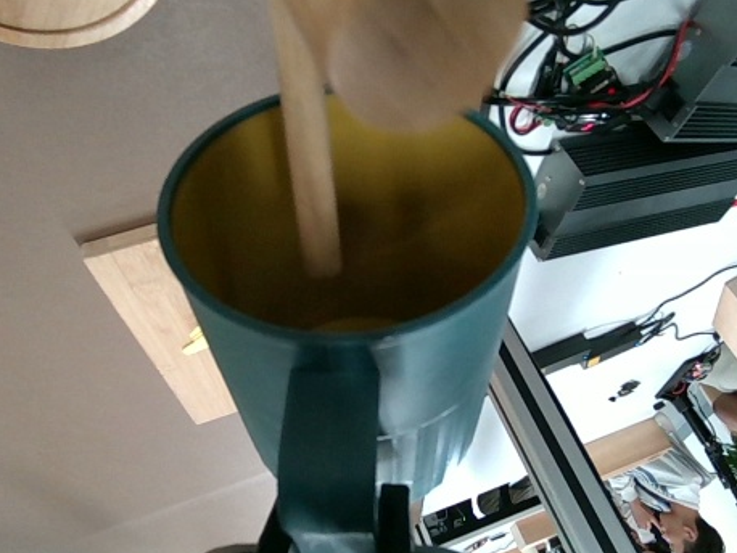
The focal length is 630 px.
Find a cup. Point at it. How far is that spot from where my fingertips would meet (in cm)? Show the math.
Where the fingertips would meet: pixel (342, 543), depth: about 16.4 cm
Cup: pixel (356, 372), depth: about 11.9 cm
Forward = object depth - fingertip depth = 11.9 - 16.4 = -4.5 cm
Right of the fingertips: about 0.6 cm
Down from the fingertips: about -5.0 cm
Distance = sqrt(forward^2 + right^2 + down^2) = sqrt((-4.5)^2 + 0.6^2 + (-5.0)^2) = 6.8 cm
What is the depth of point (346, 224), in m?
0.189
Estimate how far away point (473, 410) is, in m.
0.157
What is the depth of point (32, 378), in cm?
56.9
